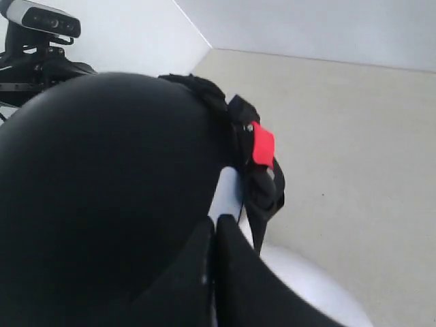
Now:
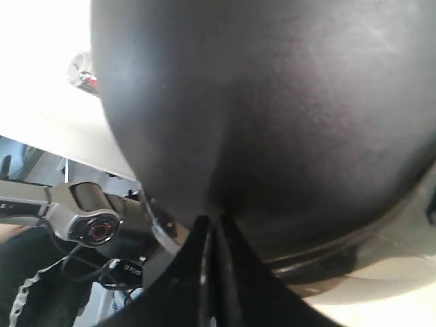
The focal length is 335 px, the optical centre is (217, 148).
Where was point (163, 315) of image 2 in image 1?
on the gripper
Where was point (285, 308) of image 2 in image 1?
on the gripper
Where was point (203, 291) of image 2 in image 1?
on the gripper
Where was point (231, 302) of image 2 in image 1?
on the gripper
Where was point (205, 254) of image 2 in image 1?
on the gripper
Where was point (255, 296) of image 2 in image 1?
on the gripper
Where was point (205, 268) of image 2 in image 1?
on the gripper
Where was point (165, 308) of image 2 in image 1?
on the gripper
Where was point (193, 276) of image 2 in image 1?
on the gripper
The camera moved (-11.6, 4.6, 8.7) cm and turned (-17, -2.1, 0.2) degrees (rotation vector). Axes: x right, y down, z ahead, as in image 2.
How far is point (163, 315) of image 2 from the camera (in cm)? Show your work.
Match in image 1: it moves with the camera, so can't triangulate
Estimated depth ≈ 6.2 cm
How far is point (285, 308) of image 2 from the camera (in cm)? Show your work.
Match in image 1: it moves with the camera, so can't triangulate
Estimated depth ≈ 6.5 cm
